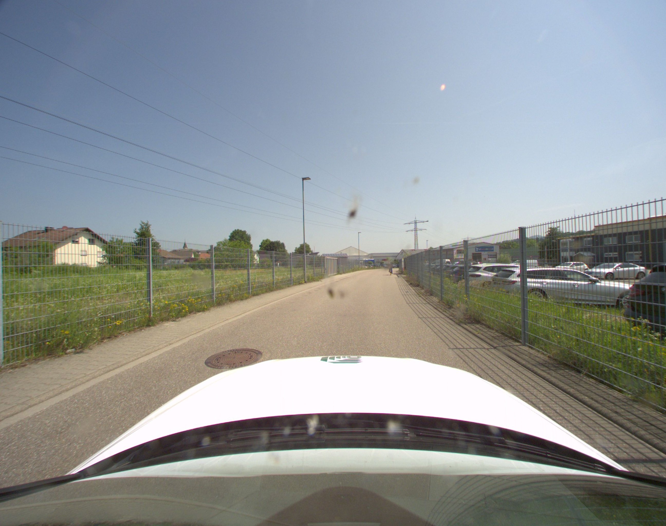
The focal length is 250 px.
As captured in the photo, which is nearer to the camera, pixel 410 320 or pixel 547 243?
pixel 547 243

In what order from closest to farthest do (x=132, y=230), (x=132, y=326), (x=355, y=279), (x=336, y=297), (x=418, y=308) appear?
1. (x=132, y=326)
2. (x=418, y=308)
3. (x=336, y=297)
4. (x=355, y=279)
5. (x=132, y=230)

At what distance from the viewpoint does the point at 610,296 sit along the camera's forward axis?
2.91 meters

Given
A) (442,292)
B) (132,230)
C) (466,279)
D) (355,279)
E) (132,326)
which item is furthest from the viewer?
(132,230)

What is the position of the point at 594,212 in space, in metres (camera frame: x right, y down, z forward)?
(3.13, -0.59, 3.04)

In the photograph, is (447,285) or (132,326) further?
(447,285)

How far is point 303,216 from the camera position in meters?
18.1

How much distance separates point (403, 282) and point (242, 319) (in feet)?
46.8

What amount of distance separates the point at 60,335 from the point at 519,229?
8.28m

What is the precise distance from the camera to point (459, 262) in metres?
7.41

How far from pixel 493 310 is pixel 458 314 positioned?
99 cm

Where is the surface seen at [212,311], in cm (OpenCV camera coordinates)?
(-381, 151, 756)

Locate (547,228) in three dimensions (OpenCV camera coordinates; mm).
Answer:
(3210, -498, 3815)

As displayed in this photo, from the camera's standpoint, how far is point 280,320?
257 inches

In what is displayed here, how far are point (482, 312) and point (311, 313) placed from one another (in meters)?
4.50

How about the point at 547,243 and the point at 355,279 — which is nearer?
the point at 547,243

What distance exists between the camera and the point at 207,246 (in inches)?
325

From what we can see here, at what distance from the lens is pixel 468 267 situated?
22.5 feet

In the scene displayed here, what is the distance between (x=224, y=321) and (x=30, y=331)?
3228mm

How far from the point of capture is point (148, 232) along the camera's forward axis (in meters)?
50.9

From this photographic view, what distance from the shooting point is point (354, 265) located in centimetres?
4390

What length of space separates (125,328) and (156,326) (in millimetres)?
597

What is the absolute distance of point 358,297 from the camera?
1087 centimetres
